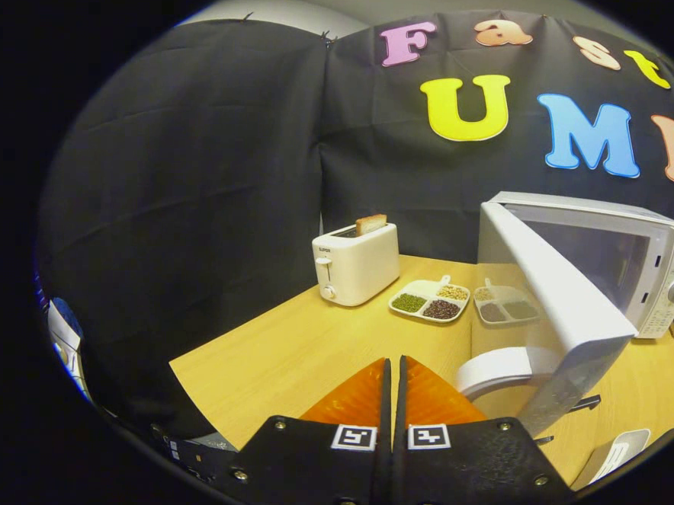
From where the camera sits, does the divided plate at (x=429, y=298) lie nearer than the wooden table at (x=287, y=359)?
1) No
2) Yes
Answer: 1) No
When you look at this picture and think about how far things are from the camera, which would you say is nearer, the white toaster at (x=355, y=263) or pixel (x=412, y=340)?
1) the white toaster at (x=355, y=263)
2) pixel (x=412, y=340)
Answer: 2) pixel (x=412, y=340)
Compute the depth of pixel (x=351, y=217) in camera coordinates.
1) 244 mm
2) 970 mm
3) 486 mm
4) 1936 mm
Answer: 2) 970 mm
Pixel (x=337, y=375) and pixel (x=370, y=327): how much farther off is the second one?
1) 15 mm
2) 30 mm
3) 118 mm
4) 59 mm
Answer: 3) 118 mm
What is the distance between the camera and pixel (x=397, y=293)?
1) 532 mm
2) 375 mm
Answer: 1) 532 mm
